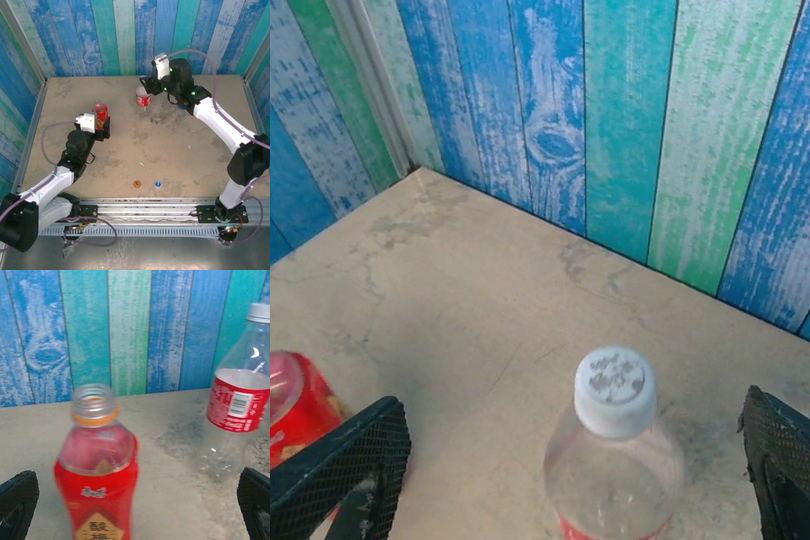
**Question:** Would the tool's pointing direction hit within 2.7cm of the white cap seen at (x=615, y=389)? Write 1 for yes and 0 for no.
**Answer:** 0

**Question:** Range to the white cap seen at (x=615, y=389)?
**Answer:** 16cm

